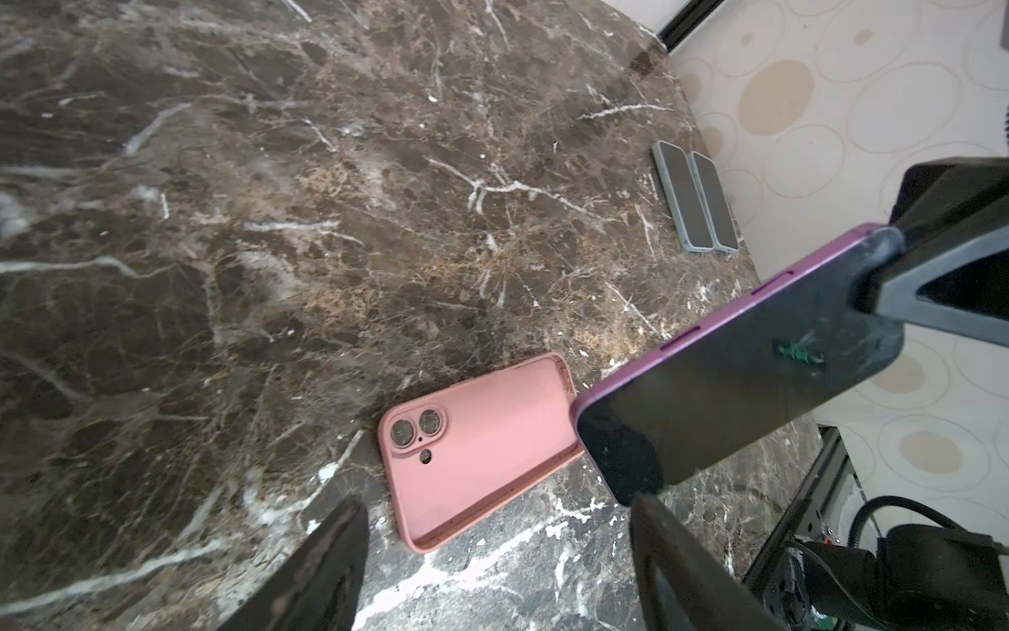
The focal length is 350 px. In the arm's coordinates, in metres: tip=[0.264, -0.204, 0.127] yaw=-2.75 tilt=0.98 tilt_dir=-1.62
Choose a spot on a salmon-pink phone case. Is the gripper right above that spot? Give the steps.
Salmon-pink phone case: at (502, 441)
Going straight down, the gripper lands at: (373, 494)
Offset right in the image ≈ 0.081 m
Offset up in the image ≈ 0.027 m
Image right, in the arm's axes = (cos(yaw), sin(yaw)) = (cos(-2.75), sin(-2.75)) = (-0.924, -0.382)
Image up, in the arm's axes = (-sin(yaw), cos(yaw)) = (0.382, -0.924)
Move = offset right × image right + offset up × image up = 0.081 × (-0.924, -0.382) + 0.027 × (0.382, -0.924) = (-0.065, -0.056) m
Target = tip + move = (0.264, -0.204) + (-0.065, -0.056) = (0.199, -0.260) m
Distance to move = √((-0.065)² + (-0.056)²) = 0.086 m
Lined up (within 0.02 m)? 0.086 ≥ 0.02, so no
